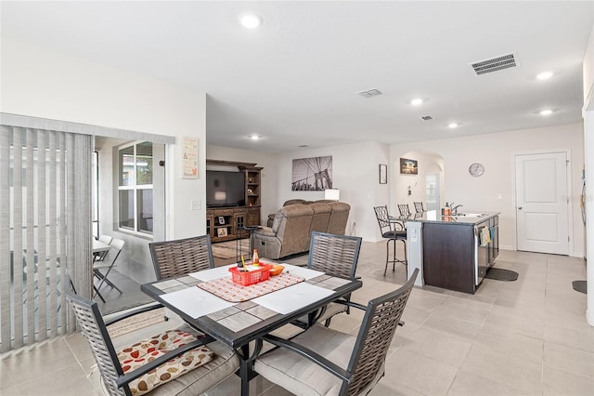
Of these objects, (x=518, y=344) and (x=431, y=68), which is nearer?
(x=518, y=344)

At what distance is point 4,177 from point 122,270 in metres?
1.55

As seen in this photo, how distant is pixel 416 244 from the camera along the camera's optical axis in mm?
4117

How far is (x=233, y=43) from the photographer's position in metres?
2.60

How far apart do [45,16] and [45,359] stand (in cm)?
262

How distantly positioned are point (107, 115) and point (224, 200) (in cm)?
539

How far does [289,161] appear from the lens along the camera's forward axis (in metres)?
9.57

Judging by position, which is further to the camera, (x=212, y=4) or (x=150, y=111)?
(x=150, y=111)

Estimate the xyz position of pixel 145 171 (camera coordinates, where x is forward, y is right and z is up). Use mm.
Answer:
(3594, -1835, 320)

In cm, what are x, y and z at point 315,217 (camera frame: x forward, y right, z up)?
(566, 34, -38)

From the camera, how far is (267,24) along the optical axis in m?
2.31

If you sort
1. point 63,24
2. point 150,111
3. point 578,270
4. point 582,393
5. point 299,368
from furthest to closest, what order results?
point 578,270
point 150,111
point 63,24
point 582,393
point 299,368

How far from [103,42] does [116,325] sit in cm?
262

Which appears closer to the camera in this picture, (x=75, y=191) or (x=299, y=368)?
(x=299, y=368)

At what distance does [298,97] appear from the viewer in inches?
161

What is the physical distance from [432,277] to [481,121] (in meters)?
3.23

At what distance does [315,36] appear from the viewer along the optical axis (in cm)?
250

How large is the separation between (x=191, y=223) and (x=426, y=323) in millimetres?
2848

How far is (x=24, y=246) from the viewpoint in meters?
2.56

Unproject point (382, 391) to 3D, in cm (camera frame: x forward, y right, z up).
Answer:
(196, 57, -127)

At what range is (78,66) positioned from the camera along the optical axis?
112 inches

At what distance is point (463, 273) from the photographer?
3.76 meters

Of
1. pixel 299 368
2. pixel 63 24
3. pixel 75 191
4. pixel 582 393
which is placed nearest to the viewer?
pixel 299 368
